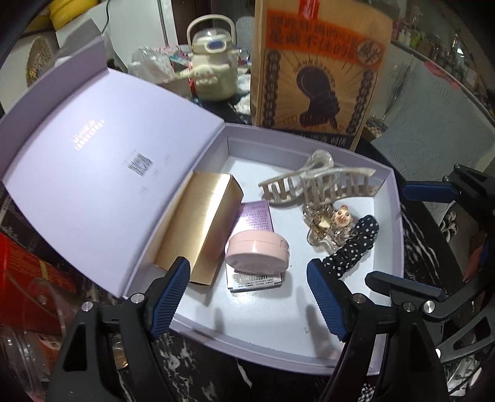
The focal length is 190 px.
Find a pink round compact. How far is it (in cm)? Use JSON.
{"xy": [253, 251], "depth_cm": 12.7}
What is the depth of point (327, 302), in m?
0.08
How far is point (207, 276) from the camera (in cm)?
15.8
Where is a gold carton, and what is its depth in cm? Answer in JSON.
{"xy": [200, 228], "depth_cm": 15.4}
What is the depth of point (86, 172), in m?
0.13
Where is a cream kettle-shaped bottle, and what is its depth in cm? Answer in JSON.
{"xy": [213, 62], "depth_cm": 26.7}
